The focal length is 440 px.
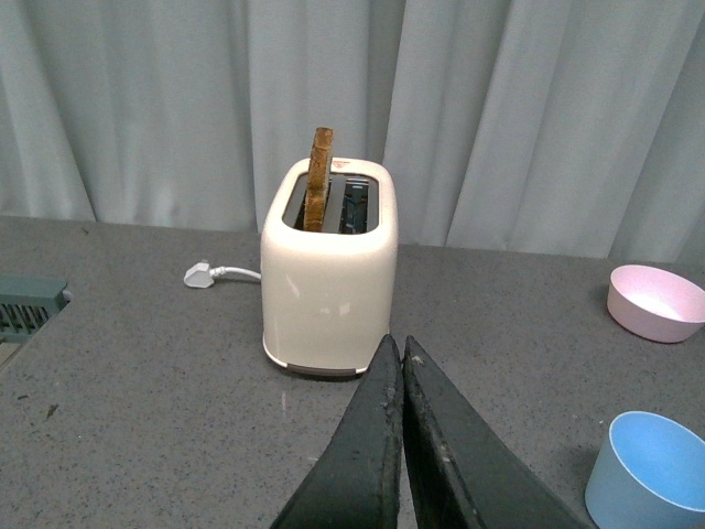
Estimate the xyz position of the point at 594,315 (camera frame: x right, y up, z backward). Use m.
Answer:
(0.320, -0.059, -0.578)

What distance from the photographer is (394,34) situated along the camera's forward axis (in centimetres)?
55.3

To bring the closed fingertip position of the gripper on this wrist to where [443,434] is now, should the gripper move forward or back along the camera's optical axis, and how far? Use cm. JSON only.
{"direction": "back", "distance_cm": 3.3}

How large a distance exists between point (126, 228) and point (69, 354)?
0.957ft

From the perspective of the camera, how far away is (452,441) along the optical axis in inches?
2.64

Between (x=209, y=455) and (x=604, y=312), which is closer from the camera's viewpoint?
(x=209, y=455)

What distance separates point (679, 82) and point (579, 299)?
0.309 m

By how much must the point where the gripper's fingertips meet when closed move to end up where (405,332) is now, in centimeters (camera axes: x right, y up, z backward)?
(5.4, -5.4, -42.3)

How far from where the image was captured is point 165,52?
0.557m

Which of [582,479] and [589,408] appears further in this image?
[589,408]

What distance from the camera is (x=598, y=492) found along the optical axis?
0.342m

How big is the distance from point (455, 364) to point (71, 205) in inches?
24.90

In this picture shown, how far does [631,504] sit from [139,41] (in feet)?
2.332

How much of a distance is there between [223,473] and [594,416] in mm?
360

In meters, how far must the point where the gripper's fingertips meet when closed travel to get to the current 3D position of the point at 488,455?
0.040

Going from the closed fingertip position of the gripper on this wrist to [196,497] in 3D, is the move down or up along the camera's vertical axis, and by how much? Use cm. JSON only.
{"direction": "down", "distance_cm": 16.1}

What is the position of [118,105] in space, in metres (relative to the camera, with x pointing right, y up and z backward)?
(-0.329, 0.234, -0.614)

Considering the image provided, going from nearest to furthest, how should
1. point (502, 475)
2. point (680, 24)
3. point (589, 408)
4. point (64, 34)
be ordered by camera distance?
1. point (502, 475)
2. point (589, 408)
3. point (680, 24)
4. point (64, 34)

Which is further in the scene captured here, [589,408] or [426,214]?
[426,214]

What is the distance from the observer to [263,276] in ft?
1.325

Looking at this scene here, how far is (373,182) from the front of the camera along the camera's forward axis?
1.592ft

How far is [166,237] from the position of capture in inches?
26.91

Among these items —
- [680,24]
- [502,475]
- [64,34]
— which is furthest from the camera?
[64,34]

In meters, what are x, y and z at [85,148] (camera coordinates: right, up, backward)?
(-0.401, 0.185, -0.655)

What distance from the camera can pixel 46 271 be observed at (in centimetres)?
59.2

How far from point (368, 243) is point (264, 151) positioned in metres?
0.321

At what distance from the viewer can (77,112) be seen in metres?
0.625
